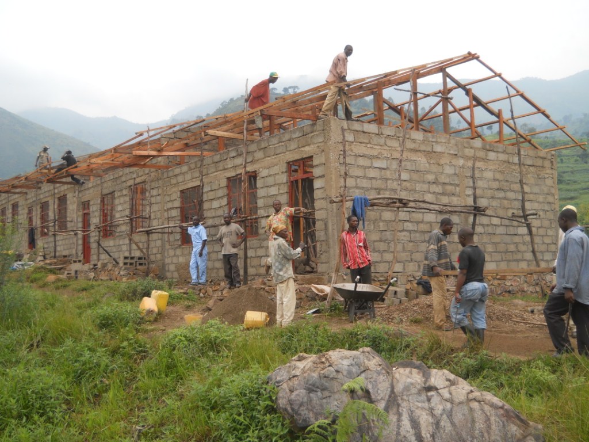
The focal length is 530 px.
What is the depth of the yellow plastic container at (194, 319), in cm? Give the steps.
Edges: (184, 319), (202, 318)
True size ≈ 29.2 cm
Size in pixels = √((202 - 184)² + (319 - 318)²) = 18 px
Depth = focal length · true size / size in pixels = 530 · 29.2 / 18 = 859.8 cm
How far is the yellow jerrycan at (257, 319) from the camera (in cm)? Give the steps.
Edges: (243, 319), (269, 319)
True size ≈ 37.3 cm
Size in pixels = 269 - 243 = 26 px
Depth = focal length · true size / size in pixels = 530 · 37.3 / 26 = 760.3 cm
